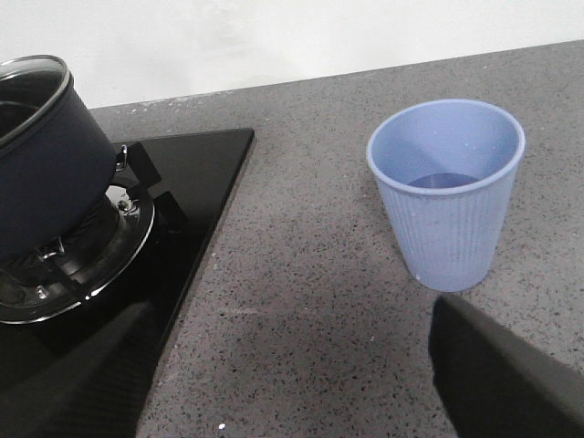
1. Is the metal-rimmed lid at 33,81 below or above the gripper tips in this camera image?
In the camera image, the metal-rimmed lid at 33,81 is above the gripper tips.
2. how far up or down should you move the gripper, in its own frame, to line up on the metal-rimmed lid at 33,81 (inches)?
It's 1.6 in up.
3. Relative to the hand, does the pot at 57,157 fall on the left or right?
Confirmed: left.
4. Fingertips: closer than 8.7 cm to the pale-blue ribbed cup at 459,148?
No.
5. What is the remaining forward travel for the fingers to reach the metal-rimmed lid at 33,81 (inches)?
It's 11.1 in.
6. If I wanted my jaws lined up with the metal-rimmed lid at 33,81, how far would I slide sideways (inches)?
8.2 in left, more or less.
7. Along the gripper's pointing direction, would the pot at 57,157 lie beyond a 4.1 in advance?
Yes.
